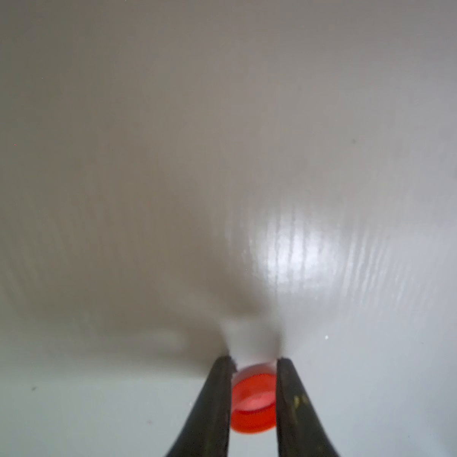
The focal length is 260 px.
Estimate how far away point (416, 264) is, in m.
0.087
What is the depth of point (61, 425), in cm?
9.0
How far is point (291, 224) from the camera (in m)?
0.071
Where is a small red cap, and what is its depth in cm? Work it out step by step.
Location: (254, 392)
Edges: (253, 375), (253, 433)
Apparent size = 433 - 375 = 58 px
True size ≈ 2.3 cm
Distance from the camera = focal length · true size / apparent size = 260 · 2.3 / 58 = 10.3 cm
